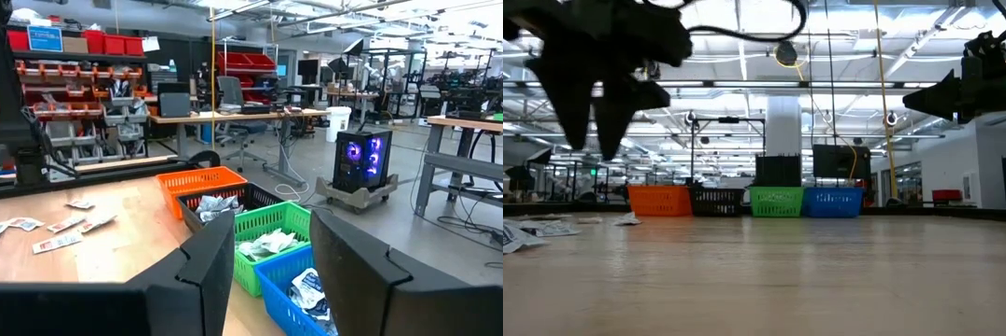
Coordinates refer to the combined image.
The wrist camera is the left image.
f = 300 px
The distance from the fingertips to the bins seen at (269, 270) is 23 cm.
